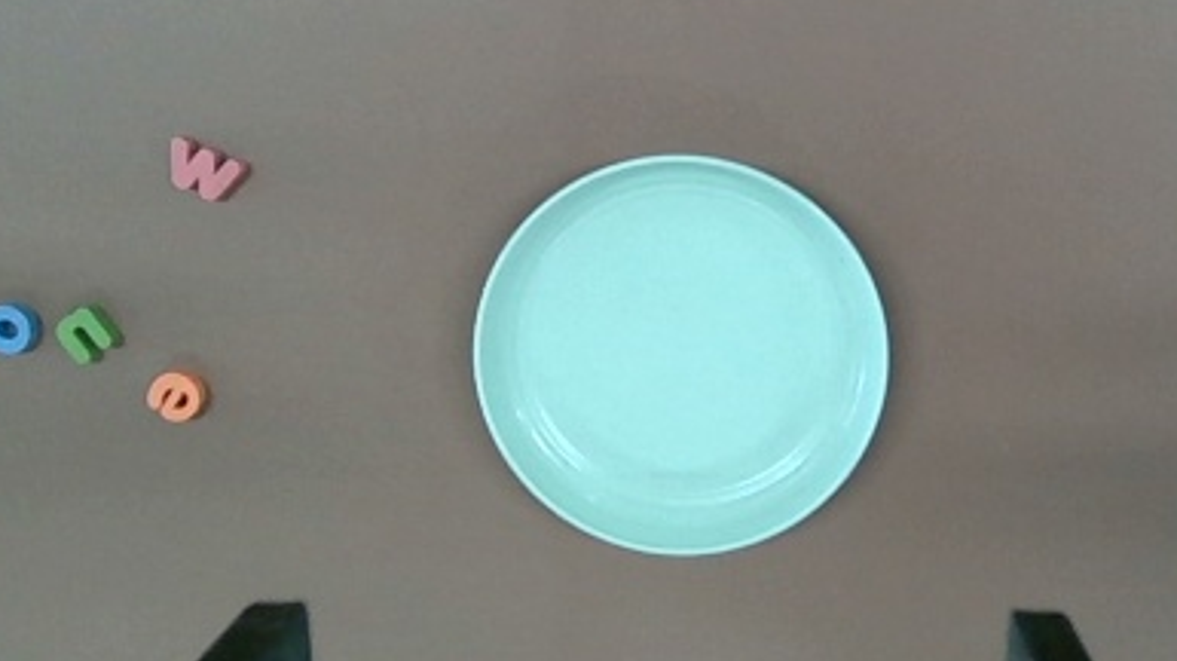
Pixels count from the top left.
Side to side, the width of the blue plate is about 19.8 cm.
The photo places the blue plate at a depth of 58.4 cm.
